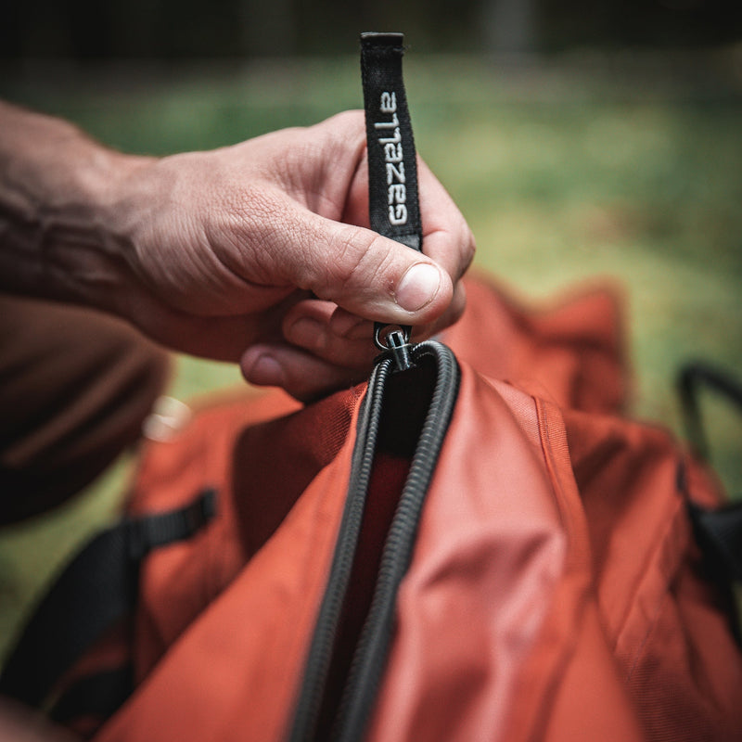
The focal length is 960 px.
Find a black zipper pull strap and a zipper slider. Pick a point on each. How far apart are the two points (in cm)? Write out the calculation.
Black zipper pull strap: pixel (389, 145), depth ≈ 33.2 cm
Zipper slider: pixel (394, 344), depth ≈ 32.8 cm
Gap in the image plane ≈ 6.9 cm
Depth gap = 33.2 − 32.8 = 0.4 cm
Straight-line distance = √(gap in the image plane² + depth gap²) = √(6.9² + 0.4²) = 6.9 cm
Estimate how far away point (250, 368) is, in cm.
38.6
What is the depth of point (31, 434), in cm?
47.1
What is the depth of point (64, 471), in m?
0.491
